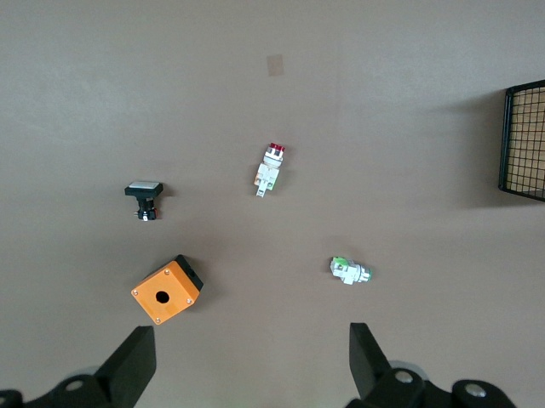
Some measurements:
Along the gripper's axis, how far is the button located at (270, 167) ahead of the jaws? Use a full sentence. The along-axis distance from the fingertips to the button located at (270, 167) works out to 13.4 inches.
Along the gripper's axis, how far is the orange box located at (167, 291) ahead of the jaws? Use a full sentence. The along-axis distance from the fingertips to the orange box located at (167, 291) works out to 13.3 inches.
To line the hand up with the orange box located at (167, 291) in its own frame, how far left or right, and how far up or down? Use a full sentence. The alignment correction needed for the orange box located at (167, 291) in the end effector's frame is 6.2 inches to the left and 3.9 inches down.
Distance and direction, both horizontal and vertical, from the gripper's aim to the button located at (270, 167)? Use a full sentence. You point straight at the button located at (270, 167) after moving 0.1 inches to the right and 3.7 inches up.
